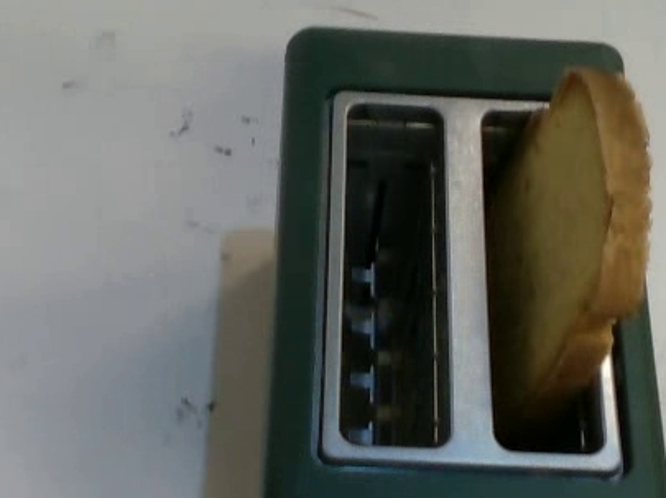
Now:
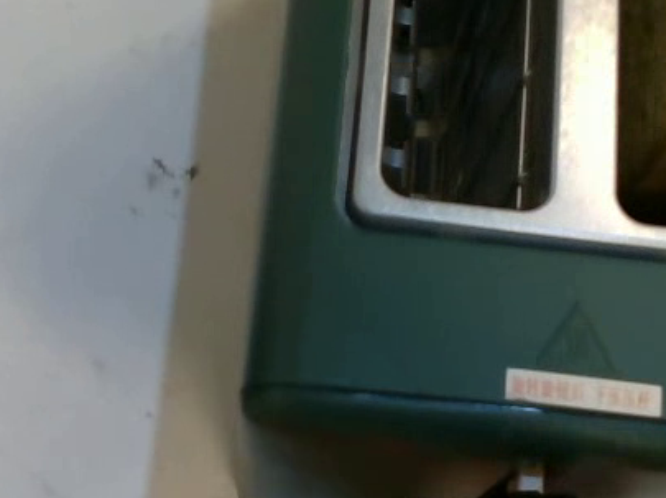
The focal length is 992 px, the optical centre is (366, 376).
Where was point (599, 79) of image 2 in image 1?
[478, 358]
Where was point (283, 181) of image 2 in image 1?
[278, 439]
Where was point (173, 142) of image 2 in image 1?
[195, 384]
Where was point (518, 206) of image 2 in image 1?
[435, 440]
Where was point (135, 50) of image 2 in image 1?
[165, 318]
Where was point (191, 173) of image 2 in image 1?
[210, 407]
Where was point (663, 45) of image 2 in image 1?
[528, 323]
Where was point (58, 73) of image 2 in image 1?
[107, 340]
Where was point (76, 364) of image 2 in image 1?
out of view
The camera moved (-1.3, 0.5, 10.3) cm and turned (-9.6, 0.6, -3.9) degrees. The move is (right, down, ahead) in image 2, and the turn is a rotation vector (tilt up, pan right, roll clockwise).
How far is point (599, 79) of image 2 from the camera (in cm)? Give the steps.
In image 1: (478, 358)
Lens distortion: small
With the camera's turn undone = (478, 358) rotated by (9.6, -0.6, 3.9) degrees = (476, 197)
Parallax in x = 476 - 599 = -123 px
Pixels from centre = 476 - 366 = 110 px
Depth = (focal length * move right - pixels from centre * move ahead) / parallax = (992 * (-1.3) - 110 * 10.3) / (-123) = (-1289.6 - 1133) / (-123) = -2422.6 / (-123) = 19.7 cm
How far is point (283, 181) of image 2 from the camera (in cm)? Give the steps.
In image 1: (278, 439)
Lens distortion: small
With the camera's turn undone = (278, 439) rotated by (9.6, -0.6, 3.9) degrees = (269, 266)
Parallax in y = 266 - 181 = 85 px
Pixels from centre = 266 - 376 = -110 px
Depth = (focal length * move down - pixels from centre * move ahead) / parallax = (992 * 0.5 - (-110) * 10.3) / 85 = (496 - (-1133)) / 85 = 1629 / 85 = 19.2 cm
